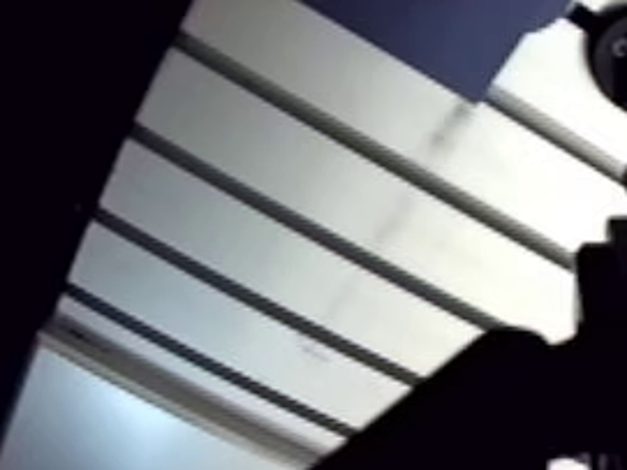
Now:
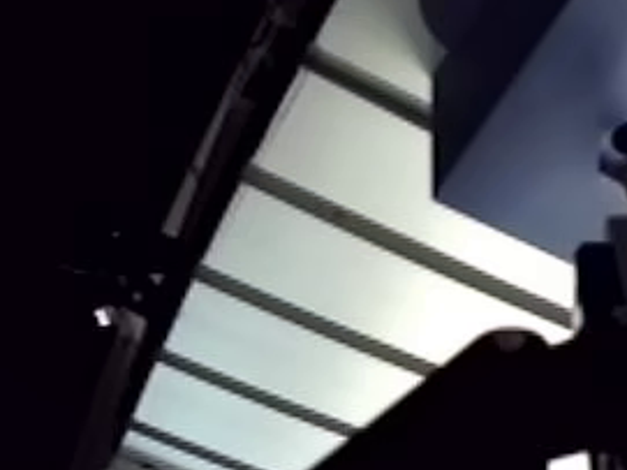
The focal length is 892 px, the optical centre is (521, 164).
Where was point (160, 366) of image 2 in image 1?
[95, 224]
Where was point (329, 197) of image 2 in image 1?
[238, 61]
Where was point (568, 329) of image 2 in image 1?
[436, 199]
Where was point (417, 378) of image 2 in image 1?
[308, 242]
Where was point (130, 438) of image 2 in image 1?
[64, 301]
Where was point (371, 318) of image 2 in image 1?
[269, 178]
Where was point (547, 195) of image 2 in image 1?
out of view
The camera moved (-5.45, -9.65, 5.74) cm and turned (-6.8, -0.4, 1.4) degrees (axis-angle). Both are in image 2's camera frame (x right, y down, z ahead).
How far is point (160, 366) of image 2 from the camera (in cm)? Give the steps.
Match in image 1: (95, 224)
Lens distortion: too large to triangulate
Depth ≈ 33.9 cm
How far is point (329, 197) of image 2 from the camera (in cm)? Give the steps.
Match in image 1: (238, 61)
Lens distortion: too large to triangulate
Depth ≈ 30.4 cm
